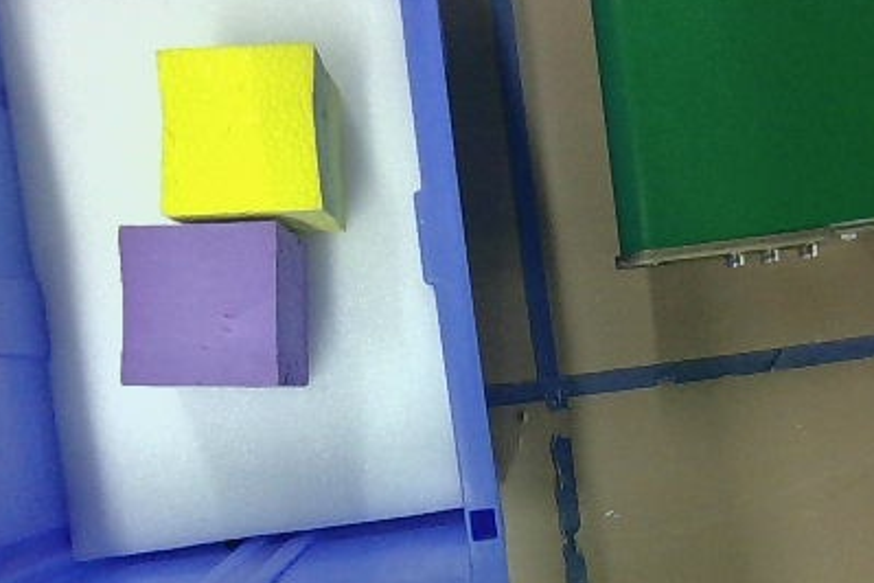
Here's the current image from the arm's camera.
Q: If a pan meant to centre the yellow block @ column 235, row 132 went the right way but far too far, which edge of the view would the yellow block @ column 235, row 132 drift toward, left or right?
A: right
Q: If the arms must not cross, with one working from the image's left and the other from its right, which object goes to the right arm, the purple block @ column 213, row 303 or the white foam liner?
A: the white foam liner
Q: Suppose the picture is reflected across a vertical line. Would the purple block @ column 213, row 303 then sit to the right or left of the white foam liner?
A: right
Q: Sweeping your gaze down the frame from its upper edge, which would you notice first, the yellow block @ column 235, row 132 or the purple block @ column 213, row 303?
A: the yellow block
